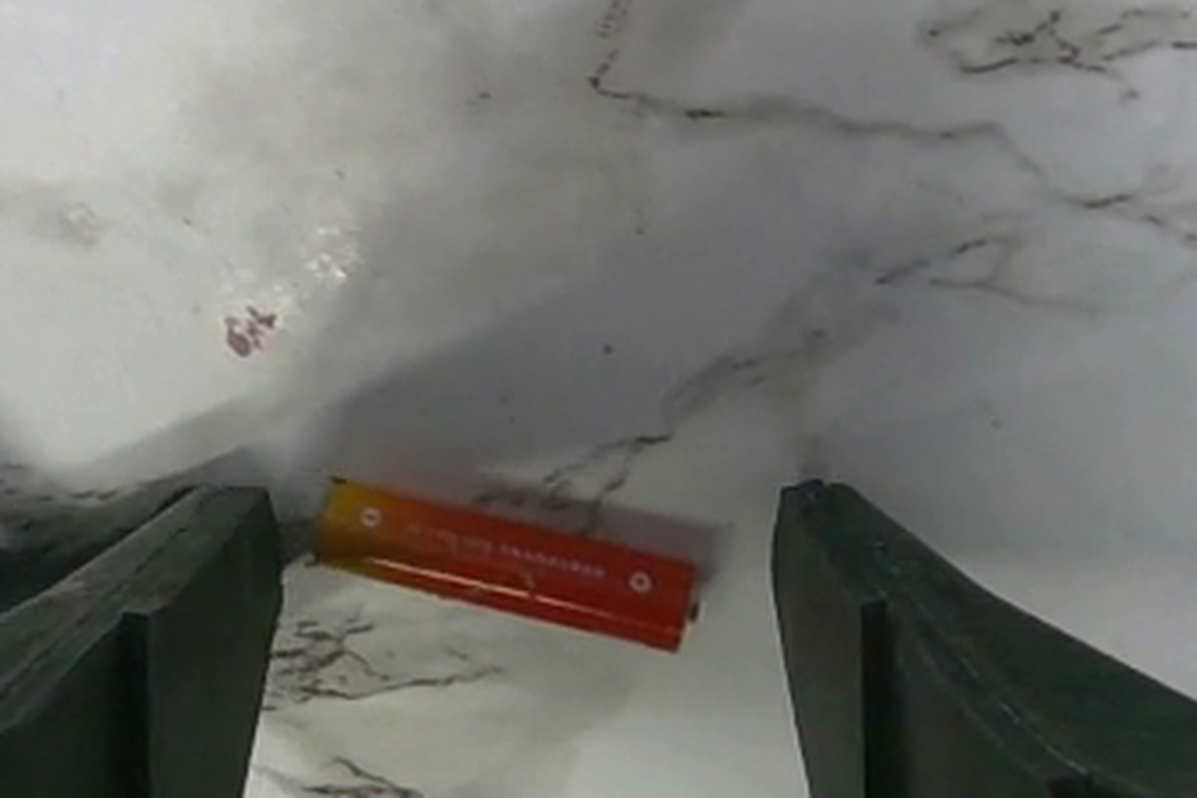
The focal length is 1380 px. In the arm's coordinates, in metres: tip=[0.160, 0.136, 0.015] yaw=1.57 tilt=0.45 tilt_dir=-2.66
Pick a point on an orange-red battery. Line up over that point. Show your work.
Orange-red battery: pixel (596, 586)
Going straight down, the gripper lands at: (542, 480)
Error right in the picture ≈ 0.007 m
Error up in the picture ≈ -0.011 m
Picture right, in the arm's axes = (cos(yaw), sin(yaw)) = (cos(1.57), sin(1.57)) = (0.001, 1.000)
Picture up, in the arm's axes = (-sin(yaw), cos(yaw)) = (-1.000, 0.001)
Move = error right * picture right + error up * picture up = 0.007 * (0.001, 1.000) + (-0.011) * (-1.000, 0.001) = (0.011, 0.007) m
Goal = tip + move = (0.160, 0.136) + (0.011, 0.007) = (0.171, 0.143) m
Distance to move = sqrt(0.011^2 + 0.007^2) = 0.013 m
Already lined up (within 0.02 m)? 0.013 < 0.02, so yes
